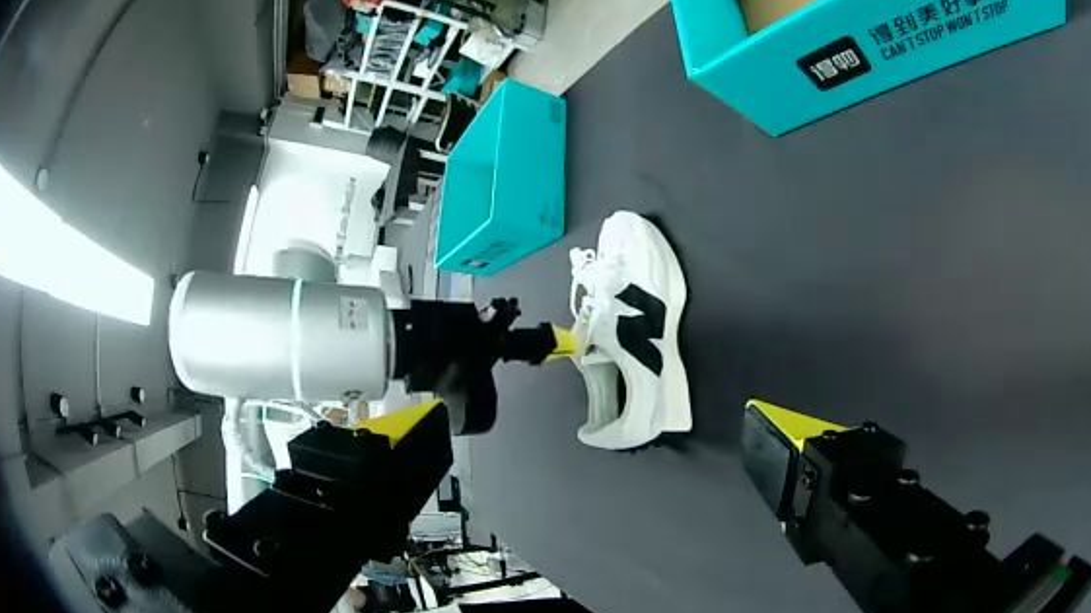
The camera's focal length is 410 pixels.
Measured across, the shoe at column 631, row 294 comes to 4.5 inches.
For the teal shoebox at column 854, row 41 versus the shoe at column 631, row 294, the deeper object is the shoe.
